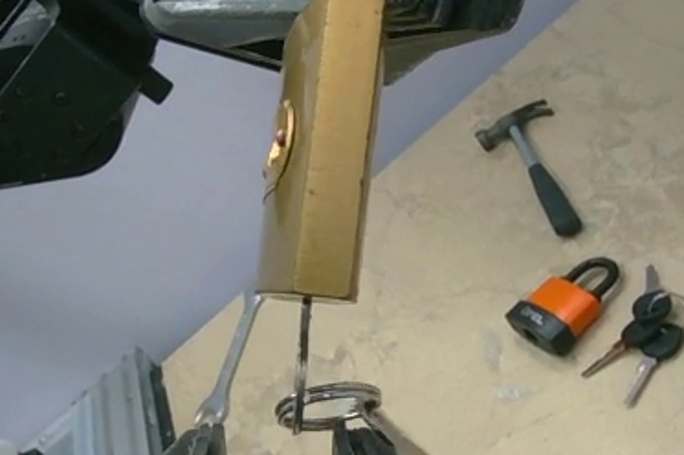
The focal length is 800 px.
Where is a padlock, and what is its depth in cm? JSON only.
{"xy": [554, 312], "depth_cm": 49.0}
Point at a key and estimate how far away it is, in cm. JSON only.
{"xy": [662, 345], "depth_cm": 44.6}
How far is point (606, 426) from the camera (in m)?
0.443
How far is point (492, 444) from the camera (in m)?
0.483
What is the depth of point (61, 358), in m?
0.831
